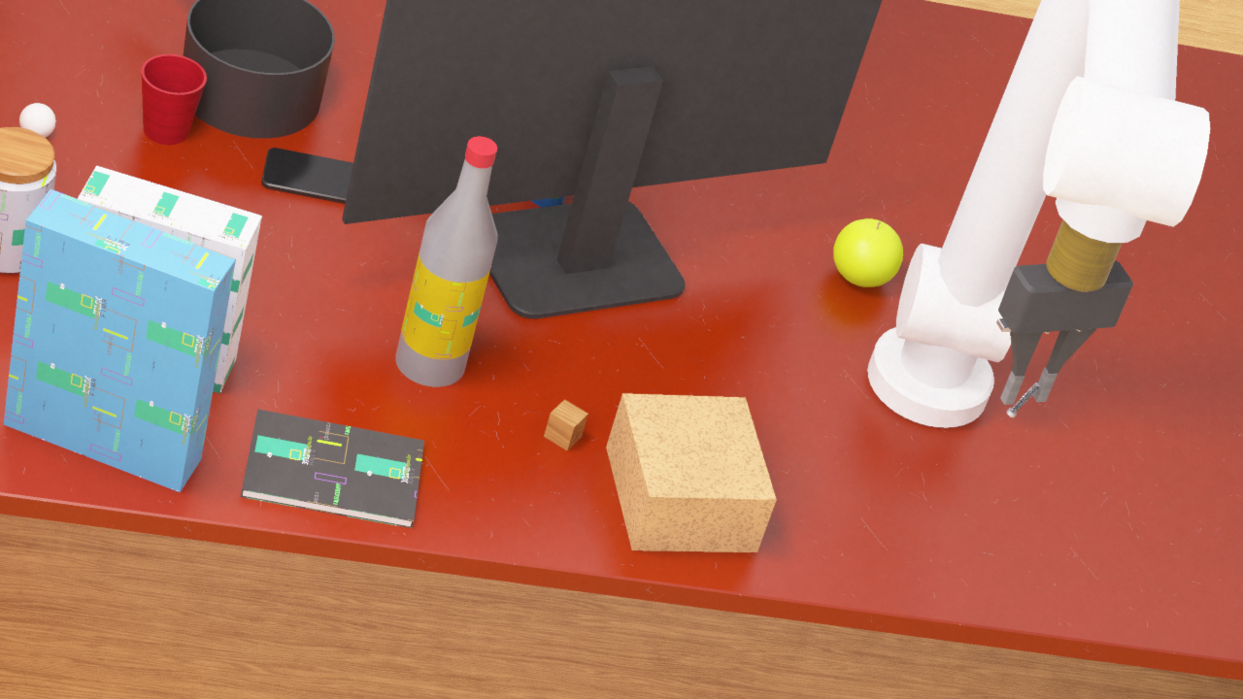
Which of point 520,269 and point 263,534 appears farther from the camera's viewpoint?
point 520,269

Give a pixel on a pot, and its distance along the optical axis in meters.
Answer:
(259, 64), 3.387 meters

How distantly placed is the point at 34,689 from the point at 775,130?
118.9 centimetres

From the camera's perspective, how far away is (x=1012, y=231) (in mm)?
3021

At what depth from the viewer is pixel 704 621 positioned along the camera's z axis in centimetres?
394.0

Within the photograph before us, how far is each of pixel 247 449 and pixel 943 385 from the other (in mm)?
784

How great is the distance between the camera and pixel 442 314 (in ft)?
9.780

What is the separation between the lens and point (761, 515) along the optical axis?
2.934 meters

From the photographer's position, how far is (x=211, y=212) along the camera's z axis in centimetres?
286.8

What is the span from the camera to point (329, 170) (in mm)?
3265

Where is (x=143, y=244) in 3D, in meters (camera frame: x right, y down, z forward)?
(-0.451, -0.099, 2.702)

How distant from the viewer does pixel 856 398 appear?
125.50 inches

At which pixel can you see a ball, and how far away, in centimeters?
(38,118), 317.7 centimeters

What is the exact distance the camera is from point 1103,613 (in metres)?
3.022

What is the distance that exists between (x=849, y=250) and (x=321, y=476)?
0.730m

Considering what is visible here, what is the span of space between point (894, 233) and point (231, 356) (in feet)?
2.656

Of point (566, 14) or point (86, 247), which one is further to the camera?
point (566, 14)

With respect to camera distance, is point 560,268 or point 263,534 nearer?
point 263,534

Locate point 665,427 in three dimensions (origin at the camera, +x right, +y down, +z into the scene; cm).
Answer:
(4.6, 8.1, 296.2)
